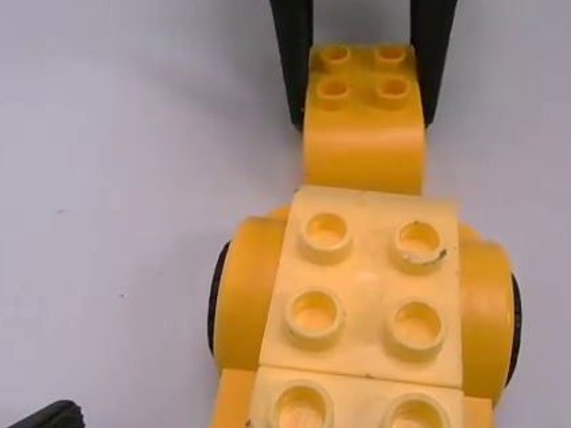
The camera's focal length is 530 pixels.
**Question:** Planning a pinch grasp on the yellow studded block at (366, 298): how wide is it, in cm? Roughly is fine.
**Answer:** Maybe 3 cm.

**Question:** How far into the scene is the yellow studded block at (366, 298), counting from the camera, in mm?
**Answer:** The depth is 87 mm.

